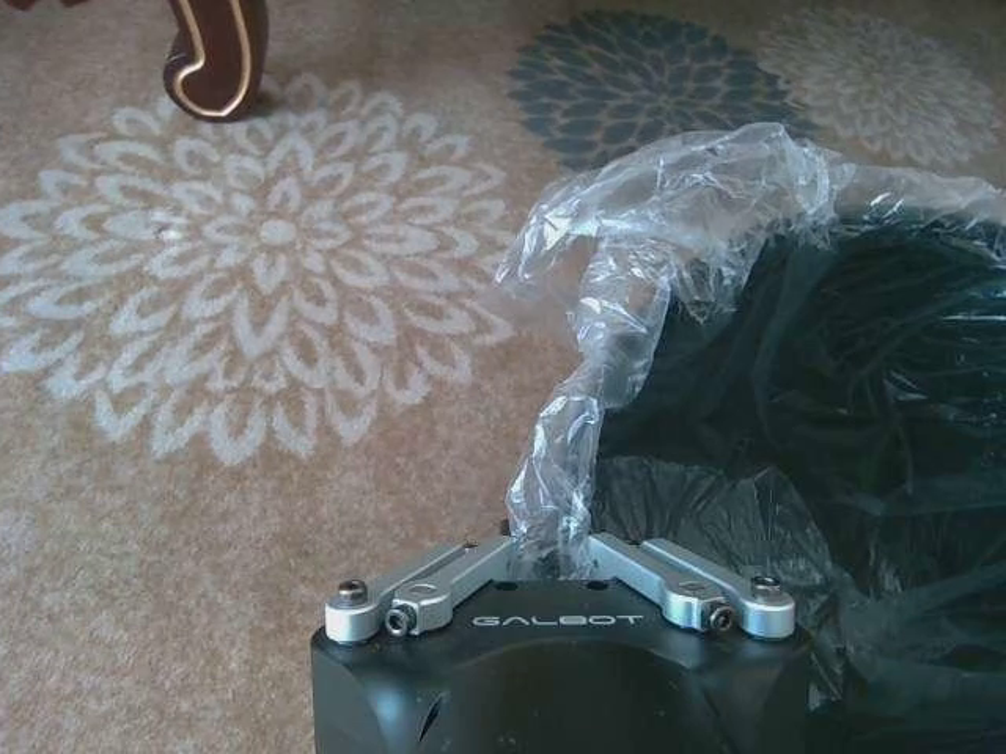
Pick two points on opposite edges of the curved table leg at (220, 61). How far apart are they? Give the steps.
Actual size ≈ 8.8 cm
Edge pixels: (167, 61), (264, 61)
Apparent size = 264 − 167 = 97 px
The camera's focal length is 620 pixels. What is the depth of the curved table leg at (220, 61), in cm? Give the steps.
Depth = focal length × actual size / apparent size = 620 × 8.8 / 97 = 56.2 cm
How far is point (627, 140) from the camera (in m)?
0.686
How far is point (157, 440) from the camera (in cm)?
44.1
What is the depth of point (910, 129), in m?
0.778
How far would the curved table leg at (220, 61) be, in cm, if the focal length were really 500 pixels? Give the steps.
Depth = focal length × actual size / apparent size = 500 × 8.8 / 97 = 45.4 cm
